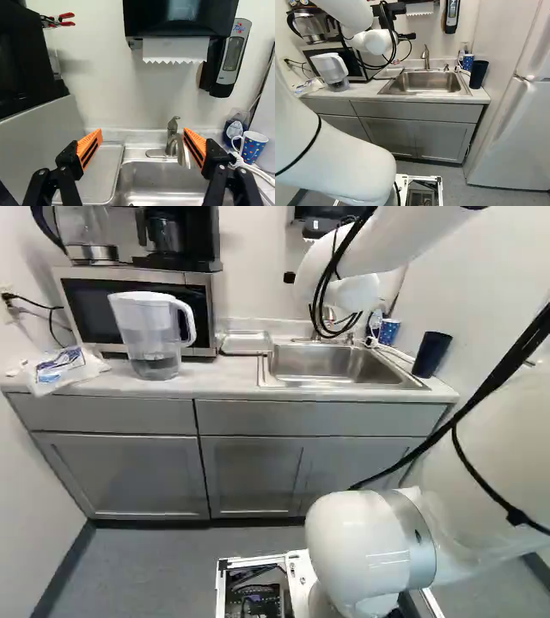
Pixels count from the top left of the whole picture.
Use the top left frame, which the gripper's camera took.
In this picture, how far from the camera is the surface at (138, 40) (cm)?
The range from the camera to the surface at (138, 40) is 31.4 centimeters.
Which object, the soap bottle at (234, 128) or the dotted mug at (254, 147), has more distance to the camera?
Seen from the camera, of the soap bottle at (234, 128) and the dotted mug at (254, 147) the further one is the soap bottle.
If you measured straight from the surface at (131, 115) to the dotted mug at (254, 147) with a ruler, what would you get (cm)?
The surface at (131, 115) and the dotted mug at (254, 147) are 59.1 centimeters apart.
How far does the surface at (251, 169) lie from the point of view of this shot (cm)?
Measured from the camera, the surface at (251, 169) is 42.8 centimeters away.
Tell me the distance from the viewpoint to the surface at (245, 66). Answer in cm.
In this image, the depth of the surface at (245, 66) is roughly 47.4 centimeters.
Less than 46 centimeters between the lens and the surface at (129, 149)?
No.
